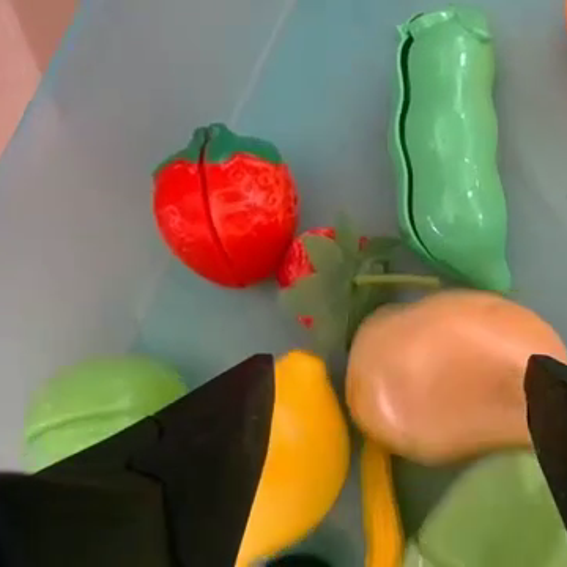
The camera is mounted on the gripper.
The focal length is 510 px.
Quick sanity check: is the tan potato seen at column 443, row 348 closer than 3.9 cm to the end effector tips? Yes.
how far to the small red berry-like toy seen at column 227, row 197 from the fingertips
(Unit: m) Around 0.070 m.
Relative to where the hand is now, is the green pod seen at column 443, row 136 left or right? Right.
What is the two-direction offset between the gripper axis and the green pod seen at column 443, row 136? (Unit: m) 0.014 m right, then 0.047 m up.
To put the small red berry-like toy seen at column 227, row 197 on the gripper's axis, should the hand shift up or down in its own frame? Up.
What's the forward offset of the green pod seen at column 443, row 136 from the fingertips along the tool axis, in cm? Around 4.8 cm.
